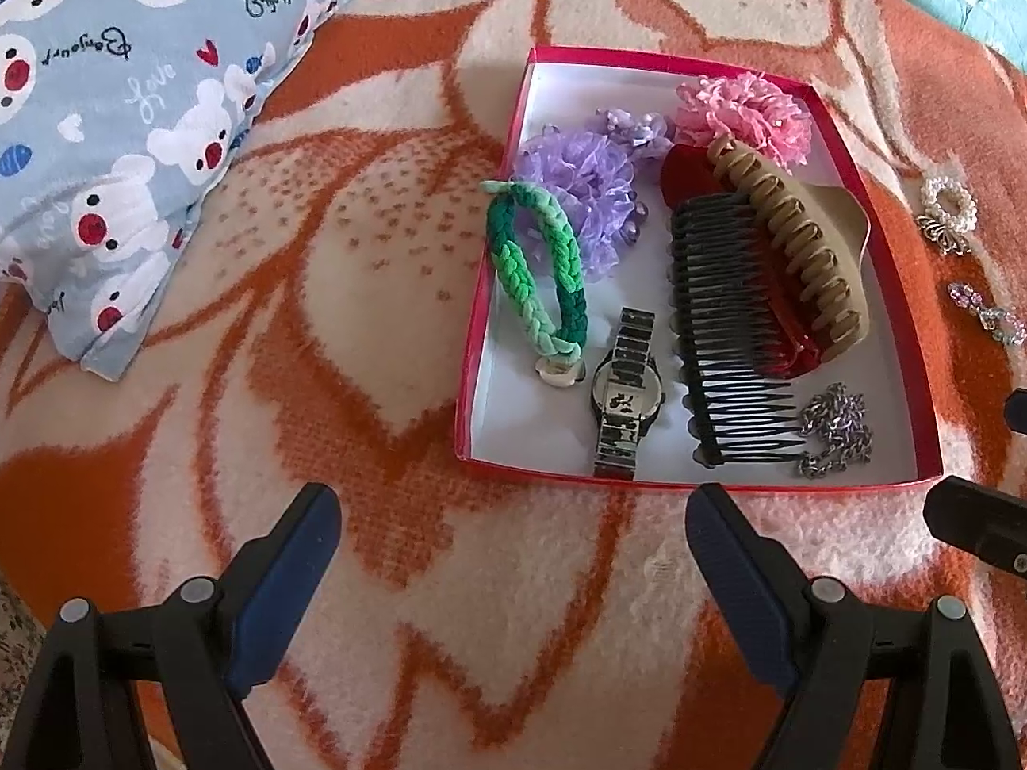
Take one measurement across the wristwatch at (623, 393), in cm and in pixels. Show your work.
True size ≈ 3.1 cm
Edges: (591, 393), (664, 393)
Size in the image = 664 − 591 = 73 px
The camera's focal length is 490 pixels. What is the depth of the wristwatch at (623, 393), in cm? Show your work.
Distance = focal length × true size ÷ size in the image = 490 × 3.1 ÷ 73 = 20.8 cm
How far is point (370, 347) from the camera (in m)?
0.222
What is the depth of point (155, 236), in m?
0.243
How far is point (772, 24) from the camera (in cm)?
33.2
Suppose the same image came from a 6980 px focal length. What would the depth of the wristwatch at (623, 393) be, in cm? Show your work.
Distance = focal length × true size ÷ size in the image = 6980 × 3.1 ÷ 73 = 296.4 cm
